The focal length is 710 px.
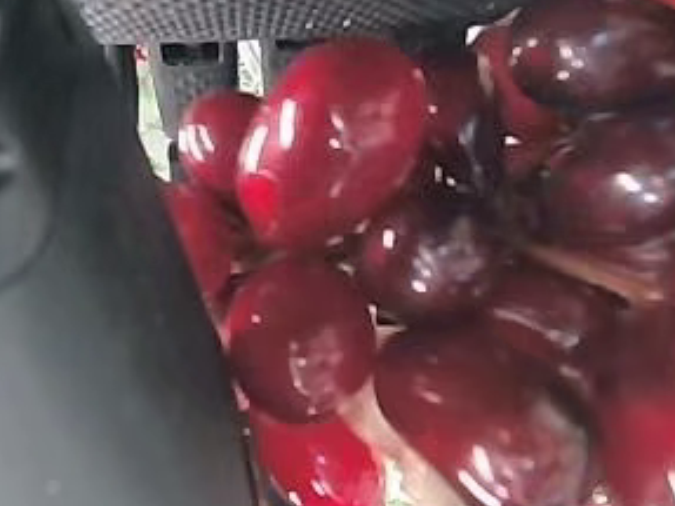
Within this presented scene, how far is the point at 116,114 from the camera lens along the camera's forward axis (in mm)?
62

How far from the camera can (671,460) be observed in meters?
0.095

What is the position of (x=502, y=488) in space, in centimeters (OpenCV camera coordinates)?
(2.1, 3.0, 9.6)

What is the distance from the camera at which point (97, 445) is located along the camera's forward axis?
62mm

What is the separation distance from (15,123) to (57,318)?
17 mm

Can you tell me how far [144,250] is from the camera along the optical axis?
63 mm

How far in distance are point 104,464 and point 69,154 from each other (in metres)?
0.029

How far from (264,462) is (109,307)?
57mm

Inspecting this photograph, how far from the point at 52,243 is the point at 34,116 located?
0.010 m

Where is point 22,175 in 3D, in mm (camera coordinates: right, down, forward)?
(-25, -6, 52)

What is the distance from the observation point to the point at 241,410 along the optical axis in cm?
8.9

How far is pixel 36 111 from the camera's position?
5.2cm

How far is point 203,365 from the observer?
7.3 cm

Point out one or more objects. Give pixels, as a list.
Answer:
- berries [497, 283]

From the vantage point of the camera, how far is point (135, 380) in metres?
0.063
